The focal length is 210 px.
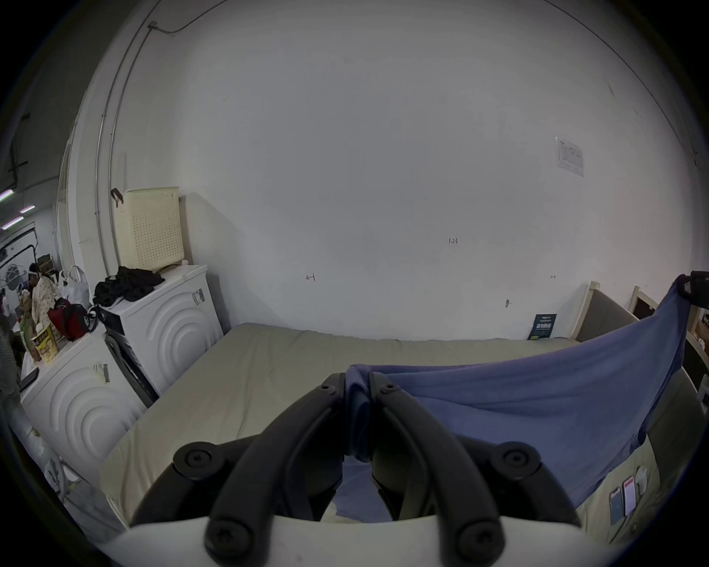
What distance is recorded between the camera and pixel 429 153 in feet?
2.320

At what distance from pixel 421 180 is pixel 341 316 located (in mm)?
728

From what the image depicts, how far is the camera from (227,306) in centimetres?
117.1

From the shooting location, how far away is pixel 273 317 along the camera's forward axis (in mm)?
1122

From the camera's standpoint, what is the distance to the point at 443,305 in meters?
0.922

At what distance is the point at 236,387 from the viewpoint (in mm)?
637

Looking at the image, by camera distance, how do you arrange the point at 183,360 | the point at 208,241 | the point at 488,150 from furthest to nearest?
1. the point at 208,241
2. the point at 183,360
3. the point at 488,150

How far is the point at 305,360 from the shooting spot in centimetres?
81.6

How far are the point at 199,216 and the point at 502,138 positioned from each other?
63.29 inches

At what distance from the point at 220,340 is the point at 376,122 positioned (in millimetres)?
1234

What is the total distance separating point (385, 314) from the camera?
0.988m

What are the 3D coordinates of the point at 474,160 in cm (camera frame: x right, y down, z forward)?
(49.4, -51.0, 67.8)

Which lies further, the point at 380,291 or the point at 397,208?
the point at 380,291

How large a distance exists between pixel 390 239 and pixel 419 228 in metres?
0.130

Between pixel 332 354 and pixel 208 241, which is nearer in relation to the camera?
pixel 332 354

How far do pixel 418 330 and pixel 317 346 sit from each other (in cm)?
49.4

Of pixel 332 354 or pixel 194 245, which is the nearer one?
pixel 332 354

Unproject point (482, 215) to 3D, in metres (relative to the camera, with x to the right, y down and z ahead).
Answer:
(0.538, -0.291, 0.752)

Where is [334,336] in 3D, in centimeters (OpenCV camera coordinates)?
(-10.2, 25.5, 100.4)

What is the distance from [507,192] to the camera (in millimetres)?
692

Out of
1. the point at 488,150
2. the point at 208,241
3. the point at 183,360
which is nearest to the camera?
the point at 488,150

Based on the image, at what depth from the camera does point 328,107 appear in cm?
69.1

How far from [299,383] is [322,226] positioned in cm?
64.8
